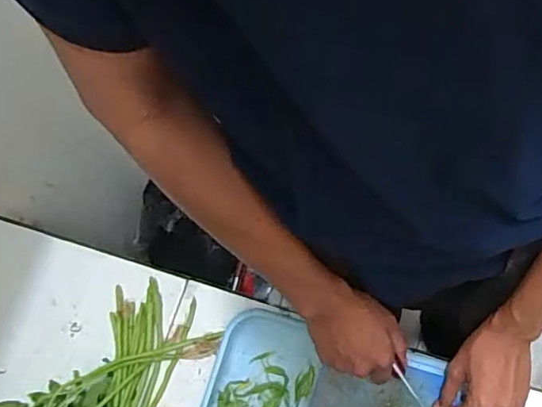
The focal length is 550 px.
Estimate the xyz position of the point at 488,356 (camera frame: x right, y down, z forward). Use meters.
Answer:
(0.224, 0.157, 0.524)

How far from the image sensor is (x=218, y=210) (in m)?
0.47

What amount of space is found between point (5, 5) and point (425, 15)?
2.431 feet

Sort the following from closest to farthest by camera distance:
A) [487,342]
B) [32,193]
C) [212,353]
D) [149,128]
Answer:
[149,128] < [487,342] < [212,353] < [32,193]

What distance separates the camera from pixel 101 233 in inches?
40.39

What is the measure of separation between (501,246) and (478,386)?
0.20 metres

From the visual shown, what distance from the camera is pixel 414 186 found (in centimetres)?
34.7

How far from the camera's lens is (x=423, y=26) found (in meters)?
0.28

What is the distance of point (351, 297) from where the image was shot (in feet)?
1.80

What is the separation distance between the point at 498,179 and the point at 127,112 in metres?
0.25

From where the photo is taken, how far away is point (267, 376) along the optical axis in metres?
0.66

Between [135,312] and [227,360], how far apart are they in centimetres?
13.3

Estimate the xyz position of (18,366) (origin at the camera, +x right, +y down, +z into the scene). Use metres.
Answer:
(-0.302, 0.204, 0.736)

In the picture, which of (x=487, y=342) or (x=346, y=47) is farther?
(x=487, y=342)

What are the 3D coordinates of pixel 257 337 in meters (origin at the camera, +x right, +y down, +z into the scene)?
(-0.013, 0.165, 0.675)

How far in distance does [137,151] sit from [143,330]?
1.145 feet

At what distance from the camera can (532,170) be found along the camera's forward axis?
1.032 ft

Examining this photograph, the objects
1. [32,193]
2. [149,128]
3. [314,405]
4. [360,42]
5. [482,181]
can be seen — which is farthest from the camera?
[32,193]

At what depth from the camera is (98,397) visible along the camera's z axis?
2.234ft

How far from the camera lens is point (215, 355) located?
2.240 feet

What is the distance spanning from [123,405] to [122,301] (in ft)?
0.42

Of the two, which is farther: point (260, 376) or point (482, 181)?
point (260, 376)

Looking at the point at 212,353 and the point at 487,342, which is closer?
the point at 487,342
